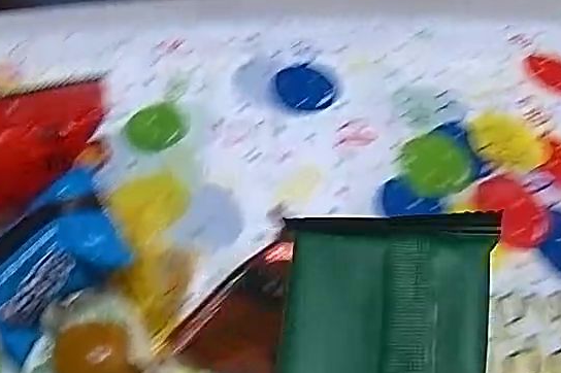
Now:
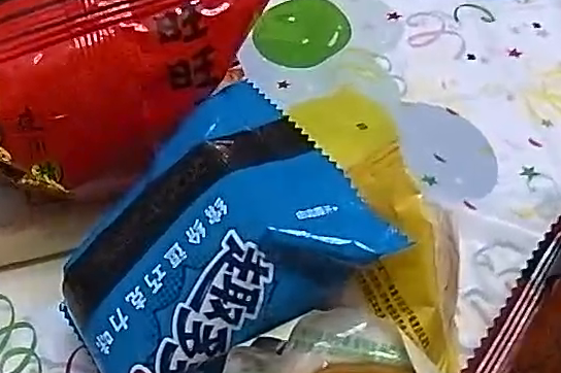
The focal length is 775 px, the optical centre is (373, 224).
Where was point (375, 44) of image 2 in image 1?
[199, 142]
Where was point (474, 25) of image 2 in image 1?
[269, 133]
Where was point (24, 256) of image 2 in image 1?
out of view
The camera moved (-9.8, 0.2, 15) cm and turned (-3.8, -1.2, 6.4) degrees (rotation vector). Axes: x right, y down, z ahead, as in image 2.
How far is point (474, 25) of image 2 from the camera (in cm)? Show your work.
Same point in image 1: (269, 133)
Lens distortion: too large to triangulate
Depth by eye ≈ 28.7 cm
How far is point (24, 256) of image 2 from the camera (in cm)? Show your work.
Same point in image 1: out of view, so can't triangulate
Depth by eye ≈ 20.6 cm
